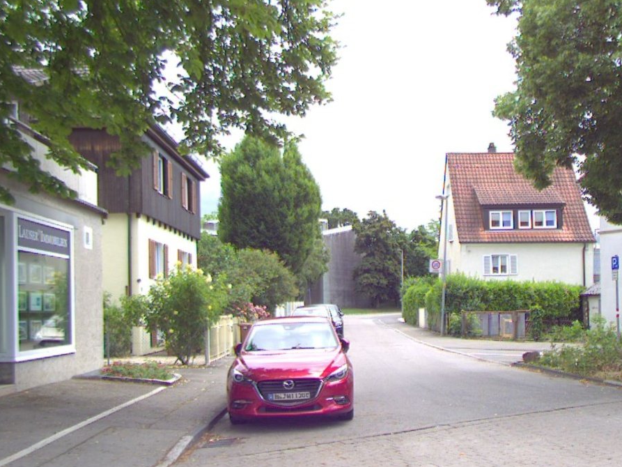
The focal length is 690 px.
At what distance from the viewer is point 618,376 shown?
12603 mm

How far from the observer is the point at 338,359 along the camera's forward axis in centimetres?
935

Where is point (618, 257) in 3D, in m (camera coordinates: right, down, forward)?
(12.12, 0.91, 26.56)

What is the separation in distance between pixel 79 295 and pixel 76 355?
1.22 meters

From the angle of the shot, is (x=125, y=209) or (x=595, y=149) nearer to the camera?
(x=595, y=149)

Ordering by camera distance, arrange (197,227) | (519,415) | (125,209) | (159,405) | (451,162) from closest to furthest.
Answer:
(519,415) → (159,405) → (125,209) → (197,227) → (451,162)

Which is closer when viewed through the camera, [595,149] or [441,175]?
[595,149]

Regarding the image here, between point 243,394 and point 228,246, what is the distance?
80.4 ft

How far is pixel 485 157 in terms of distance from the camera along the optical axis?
4699 centimetres

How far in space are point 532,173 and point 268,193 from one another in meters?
24.1

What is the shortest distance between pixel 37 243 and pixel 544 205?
1440 inches

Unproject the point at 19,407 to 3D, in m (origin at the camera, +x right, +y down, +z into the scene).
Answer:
(-3.94, 2.27, 9.28)

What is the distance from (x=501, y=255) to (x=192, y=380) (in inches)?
1272

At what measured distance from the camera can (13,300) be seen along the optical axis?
11575 mm

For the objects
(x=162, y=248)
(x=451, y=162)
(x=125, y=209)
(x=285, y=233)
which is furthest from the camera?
(x=451, y=162)

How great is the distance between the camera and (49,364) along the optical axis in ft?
41.8

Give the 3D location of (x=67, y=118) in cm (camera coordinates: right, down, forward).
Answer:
(-323, -145, 943)

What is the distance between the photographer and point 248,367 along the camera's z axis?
9074 millimetres

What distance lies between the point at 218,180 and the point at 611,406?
3510 centimetres

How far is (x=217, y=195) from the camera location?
4203cm

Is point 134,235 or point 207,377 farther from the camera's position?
point 134,235

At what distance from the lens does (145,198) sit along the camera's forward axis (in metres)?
22.5

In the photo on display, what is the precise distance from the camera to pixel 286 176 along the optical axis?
40.7 metres
